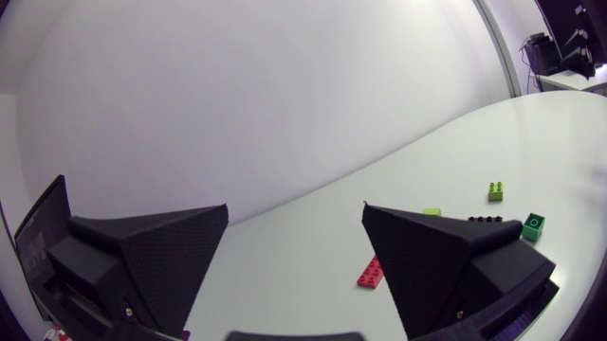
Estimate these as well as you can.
**Question:** In terms of distance to the camera, which is greater: the red brick at pixel (x=369, y=271) or the spot at pixel (x=450, y=128)? Use a full sentence.
**Answer:** Of the red brick at pixel (x=369, y=271) and the spot at pixel (x=450, y=128), the more distant from the viewpoint is the spot at pixel (x=450, y=128).

**Question:** In terms of distance to the camera, which is greater: the spot at pixel (x=148, y=44) or the spot at pixel (x=442, y=114)? Use a full sentence.
**Answer:** Of the spot at pixel (x=148, y=44) and the spot at pixel (x=442, y=114), the more distant from the viewpoint is the spot at pixel (x=442, y=114).

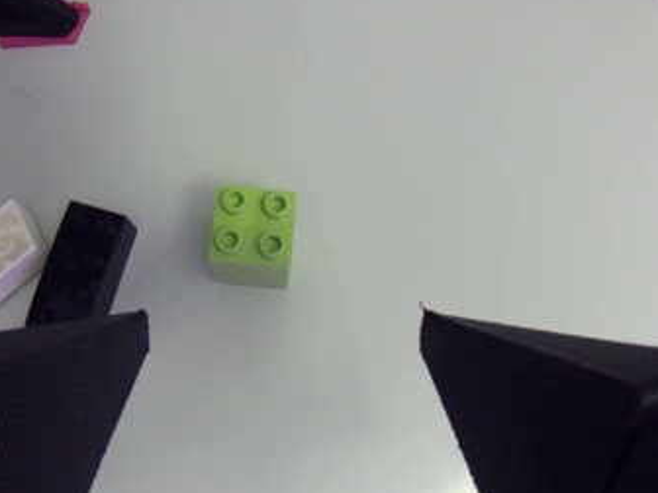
**Question:** In terms of distance to the camera, which is greater: the spot at pixel (x=218, y=132) or the lime-green two-by-two brick at pixel (x=255, y=239)? Use a full sentence.
**Answer:** Of the spot at pixel (x=218, y=132) and the lime-green two-by-two brick at pixel (x=255, y=239), the more distant from the viewpoint is the spot at pixel (x=218, y=132).

**Question:** In terms of distance to the camera, which is greater: the spot at pixel (x=73, y=40) or the spot at pixel (x=61, y=394)? Use a full sentence.
**Answer:** Of the spot at pixel (x=73, y=40) and the spot at pixel (x=61, y=394), the more distant from the viewpoint is the spot at pixel (x=73, y=40).

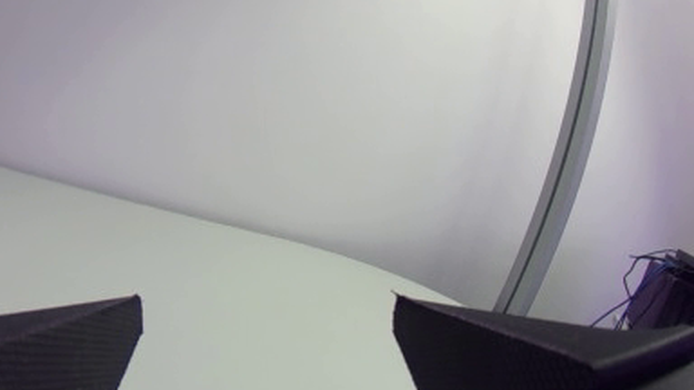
**Question:** In terms of distance to the camera, which is greater: the spot at pixel (x=51, y=369) or the spot at pixel (x=111, y=351)? Use a full sentence.
**Answer:** Of the spot at pixel (x=51, y=369) and the spot at pixel (x=111, y=351), the more distant from the viewpoint is the spot at pixel (x=111, y=351).

**Question:** In terms of distance to the camera, which is greater: the spot at pixel (x=595, y=143) or the spot at pixel (x=53, y=156)? Use a full sentence.
**Answer:** Of the spot at pixel (x=595, y=143) and the spot at pixel (x=53, y=156), the more distant from the viewpoint is the spot at pixel (x=595, y=143).

